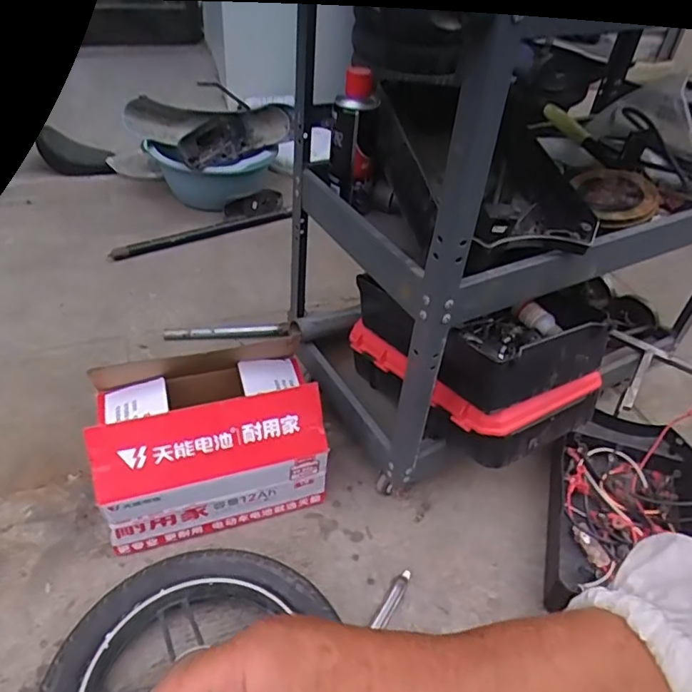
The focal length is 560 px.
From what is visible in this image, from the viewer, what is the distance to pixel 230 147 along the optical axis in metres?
1.555

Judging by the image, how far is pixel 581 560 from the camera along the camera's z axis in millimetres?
868

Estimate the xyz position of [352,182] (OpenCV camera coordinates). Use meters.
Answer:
(0.010, -0.236, 0.813)

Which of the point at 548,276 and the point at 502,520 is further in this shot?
the point at 502,520

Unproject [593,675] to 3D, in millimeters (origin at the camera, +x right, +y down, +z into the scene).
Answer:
(95, 127, 217)

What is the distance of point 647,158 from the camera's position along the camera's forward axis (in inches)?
35.35

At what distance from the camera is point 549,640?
223 millimetres

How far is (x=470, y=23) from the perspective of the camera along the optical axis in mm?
437

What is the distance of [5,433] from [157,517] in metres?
0.389

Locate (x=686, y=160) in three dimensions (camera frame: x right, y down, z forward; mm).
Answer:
(549, -300, 909)

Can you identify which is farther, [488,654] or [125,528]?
[125,528]

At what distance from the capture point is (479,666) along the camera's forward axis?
212 millimetres

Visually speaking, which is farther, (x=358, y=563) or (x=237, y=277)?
(x=237, y=277)

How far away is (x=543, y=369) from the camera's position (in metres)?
0.733

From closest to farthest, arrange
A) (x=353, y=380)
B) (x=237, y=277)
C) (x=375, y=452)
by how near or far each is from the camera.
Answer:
(x=375, y=452), (x=353, y=380), (x=237, y=277)

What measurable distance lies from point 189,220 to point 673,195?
3.776 feet

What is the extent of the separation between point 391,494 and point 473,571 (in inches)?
6.81

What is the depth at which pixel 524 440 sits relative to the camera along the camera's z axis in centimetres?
79.0

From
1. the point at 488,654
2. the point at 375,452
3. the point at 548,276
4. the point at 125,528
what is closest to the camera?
the point at 488,654

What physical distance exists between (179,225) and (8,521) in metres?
0.897

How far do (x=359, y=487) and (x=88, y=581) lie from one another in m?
0.428

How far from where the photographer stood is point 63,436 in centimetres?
98.1

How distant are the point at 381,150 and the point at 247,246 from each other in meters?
0.687
